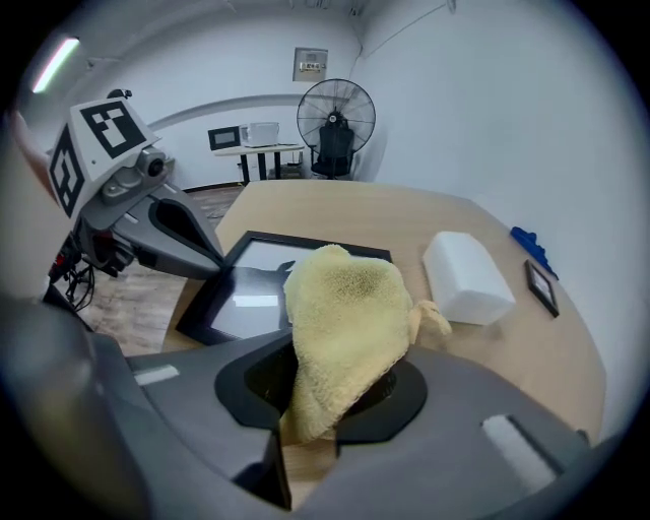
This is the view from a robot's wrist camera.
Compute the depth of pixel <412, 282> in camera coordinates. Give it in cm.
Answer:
17.5
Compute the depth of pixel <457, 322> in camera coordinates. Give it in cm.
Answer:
13.6
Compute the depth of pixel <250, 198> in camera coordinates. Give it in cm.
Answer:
32.4
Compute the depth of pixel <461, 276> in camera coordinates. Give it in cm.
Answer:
11.8
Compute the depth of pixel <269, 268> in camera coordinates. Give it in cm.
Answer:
16.9
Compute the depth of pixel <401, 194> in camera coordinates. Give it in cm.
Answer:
42.7
